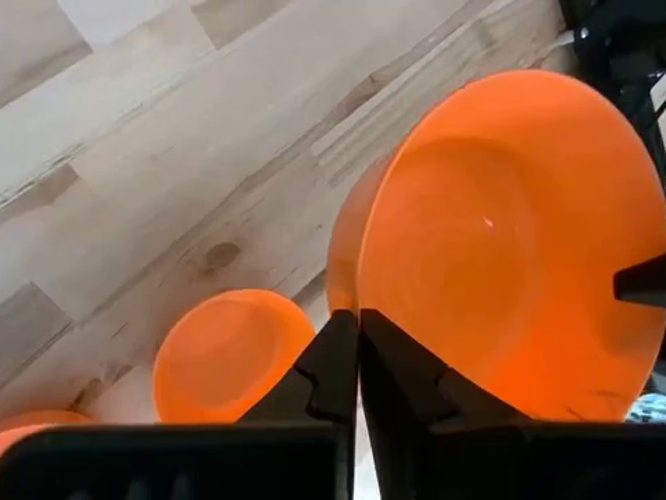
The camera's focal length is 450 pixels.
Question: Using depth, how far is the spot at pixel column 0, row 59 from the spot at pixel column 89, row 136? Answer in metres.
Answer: 0.060

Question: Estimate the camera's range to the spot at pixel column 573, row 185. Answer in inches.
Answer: 6.5

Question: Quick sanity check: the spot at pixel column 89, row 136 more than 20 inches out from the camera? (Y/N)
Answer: N

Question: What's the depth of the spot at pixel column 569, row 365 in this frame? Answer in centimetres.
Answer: 17.1

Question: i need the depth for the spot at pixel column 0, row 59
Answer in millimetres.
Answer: 250

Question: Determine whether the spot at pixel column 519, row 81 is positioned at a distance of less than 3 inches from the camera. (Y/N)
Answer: N

